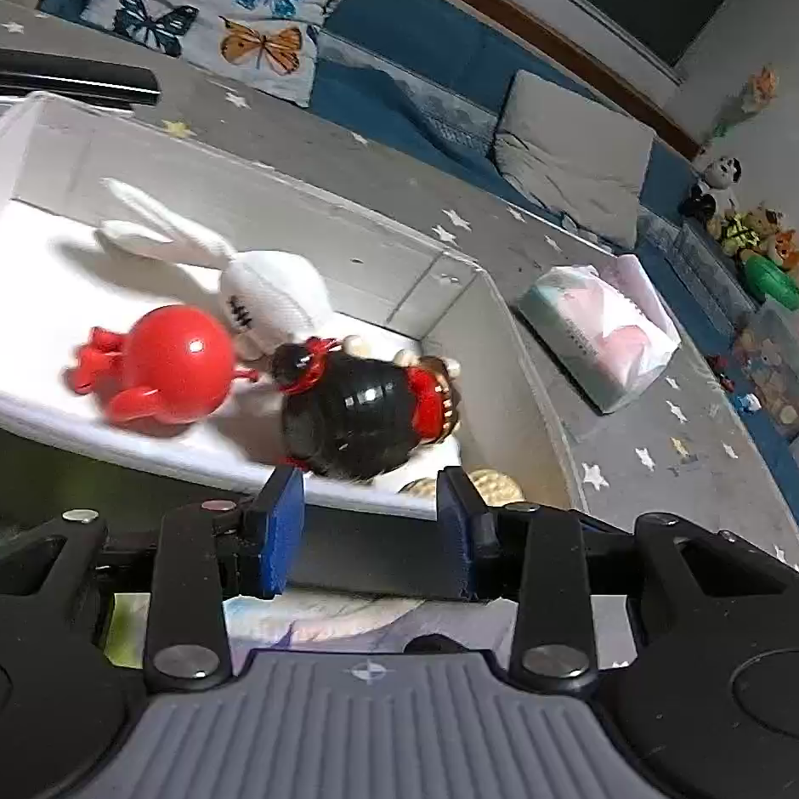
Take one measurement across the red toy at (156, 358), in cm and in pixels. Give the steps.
True size: about 4.5 cm
Opposite edges: (144, 316), (177, 424)
Size in pixels = sqrt((177 - 144)^2 + (424 - 316)^2) = 113 px
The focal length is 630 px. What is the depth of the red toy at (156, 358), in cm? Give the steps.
Depth = focal length * true size / size in pixels = 630 * 4.5 / 113 = 25.1 cm
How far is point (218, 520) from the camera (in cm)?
10.3
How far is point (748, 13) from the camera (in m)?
2.386
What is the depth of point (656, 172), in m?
2.270
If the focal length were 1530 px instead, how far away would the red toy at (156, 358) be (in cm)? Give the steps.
Depth = focal length * true size / size in pixels = 1530 * 4.5 / 113 = 60.9 cm
